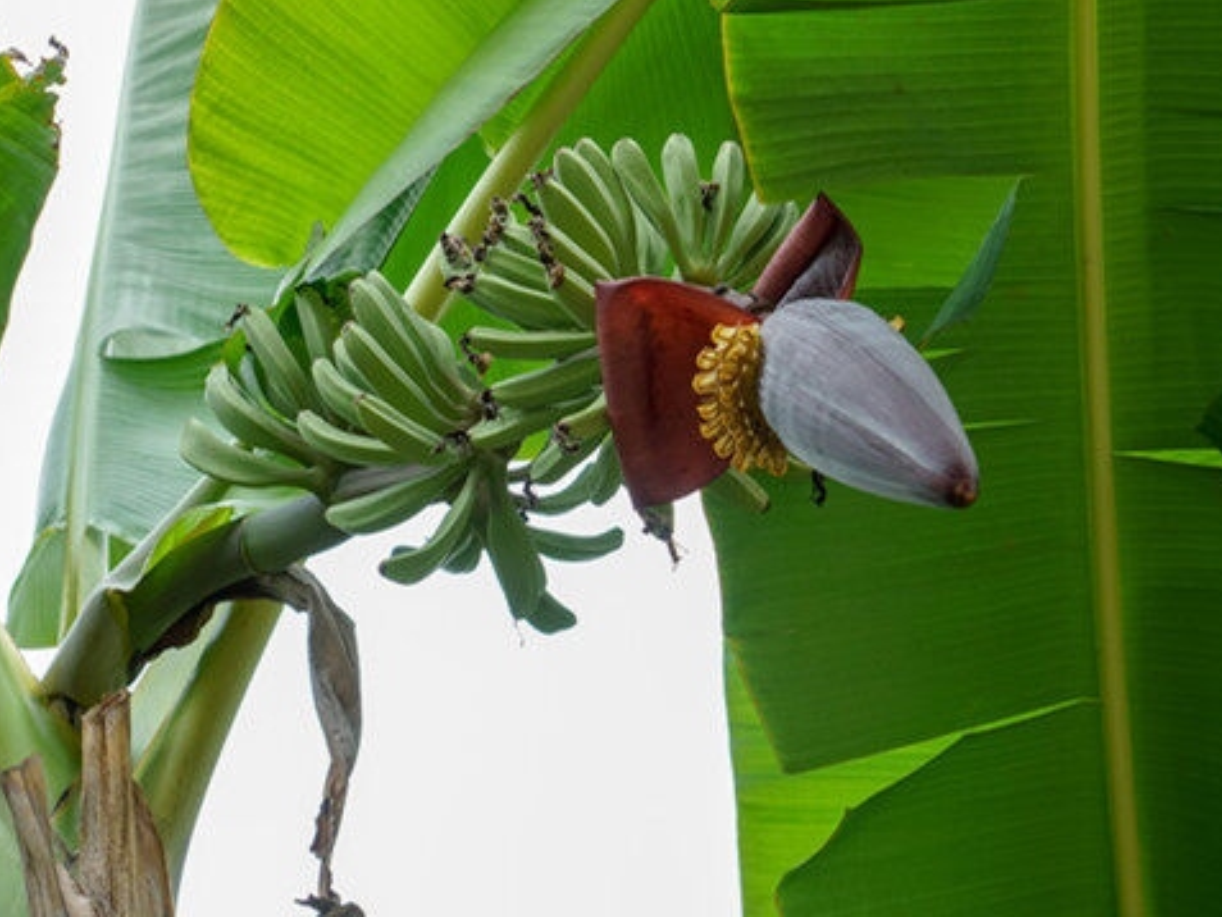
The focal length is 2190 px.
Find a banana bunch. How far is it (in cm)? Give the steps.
Position in the image: (444, 382)
Edges: (239, 485), (751, 193)
Size in the image = sqrt((751 - 239)^2 + (485 - 193)^2) = 589 px
Actual size ≈ 46.9 cm
Distance from the camera = focal length * actual size / size in the image = 2190 * 46.9 / 589 = 174.4 cm
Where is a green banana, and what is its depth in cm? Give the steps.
Position in the image: (511, 549)
Edges: (490, 475), (529, 616)
Size in the image = sqrt((529 - 490)^2 + (616 - 475)^2) = 146 px
Actual size ≈ 11.9 cm
Distance from the camera = focal length * actual size / size in the image = 2190 * 11.9 / 146 = 178.5 cm
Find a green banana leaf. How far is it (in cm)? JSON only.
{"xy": [142, 293], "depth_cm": 238.6}
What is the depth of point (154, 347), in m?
2.355
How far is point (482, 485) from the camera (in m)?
1.725
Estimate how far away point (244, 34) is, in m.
2.094
